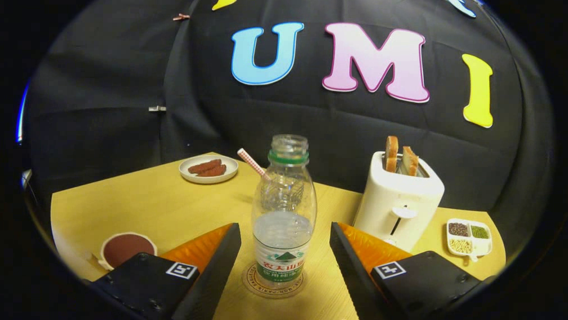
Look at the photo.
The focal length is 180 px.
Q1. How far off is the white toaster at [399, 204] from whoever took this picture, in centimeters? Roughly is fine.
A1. The white toaster at [399, 204] sits 19 centimeters from the camera.

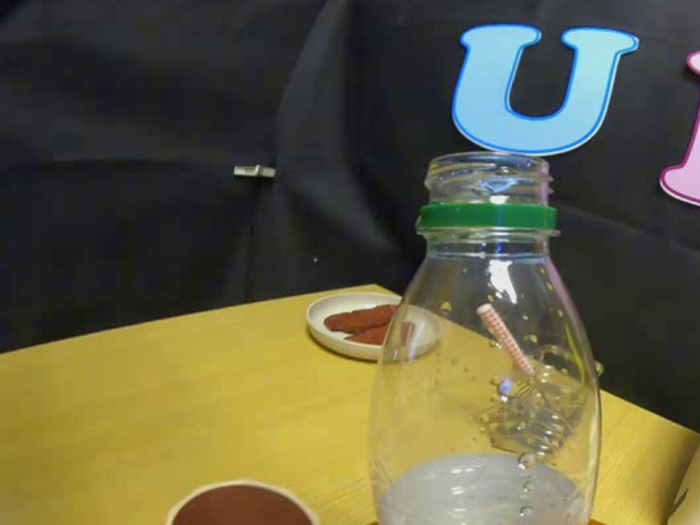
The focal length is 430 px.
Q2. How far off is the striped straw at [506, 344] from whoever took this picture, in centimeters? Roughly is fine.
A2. The striped straw at [506, 344] sits 8 centimeters from the camera.

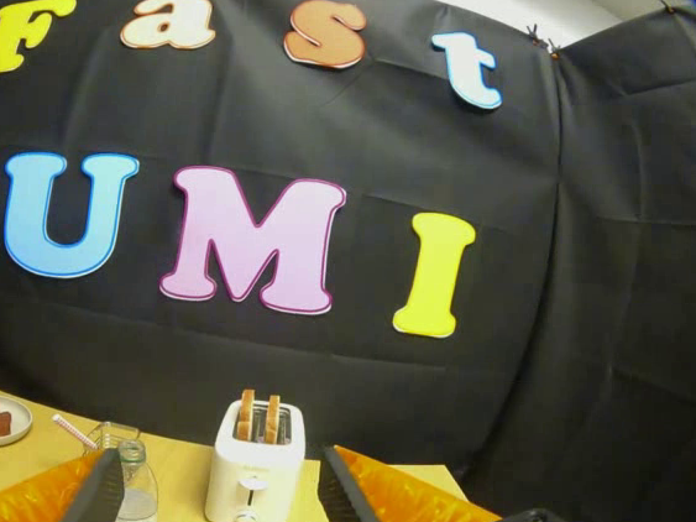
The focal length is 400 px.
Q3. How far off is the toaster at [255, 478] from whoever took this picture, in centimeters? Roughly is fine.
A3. The toaster at [255, 478] sits 41 centimeters from the camera.

